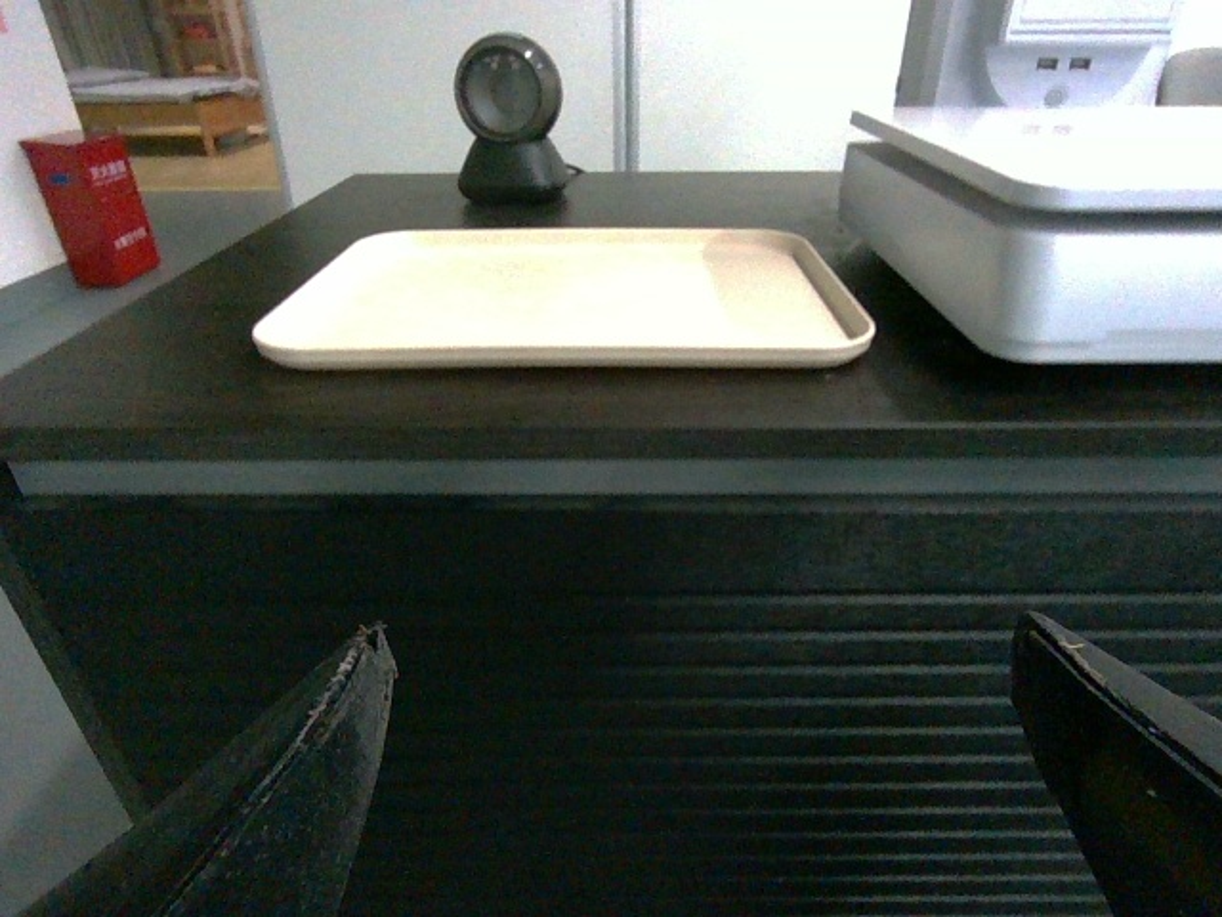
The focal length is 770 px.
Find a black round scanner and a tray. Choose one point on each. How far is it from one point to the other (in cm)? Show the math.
Black round scanner: pixel (506, 121), depth ≈ 66.3 cm
Tray: pixel (571, 297), depth ≈ 45.9 cm
Offset in the image plane ≈ 21.2 cm
Depth offset = 66.3 − 45.9 = 20.4 cm
Straight-line distance = √(offset in the image plane² + depth offset²) = √(21.2² + 20.4²) = 29.4 cm
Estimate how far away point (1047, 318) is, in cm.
30.9
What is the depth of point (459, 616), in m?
0.353
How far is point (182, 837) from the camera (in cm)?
6.5
